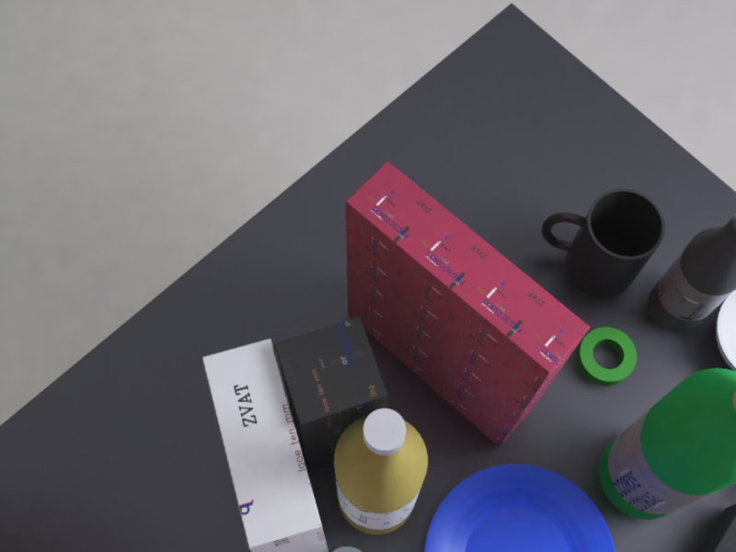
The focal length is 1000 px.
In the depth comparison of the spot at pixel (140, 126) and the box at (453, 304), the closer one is the box at (453, 304).
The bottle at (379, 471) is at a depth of 757 millimeters.
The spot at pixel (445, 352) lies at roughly 893 millimeters from the camera.
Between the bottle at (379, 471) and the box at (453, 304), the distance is 141 millimeters.
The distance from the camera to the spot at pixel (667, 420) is 774 millimeters.
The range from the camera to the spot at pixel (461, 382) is 926 millimeters.
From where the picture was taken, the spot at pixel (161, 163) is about 2034 millimeters away.
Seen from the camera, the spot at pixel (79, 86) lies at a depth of 2097 millimeters.
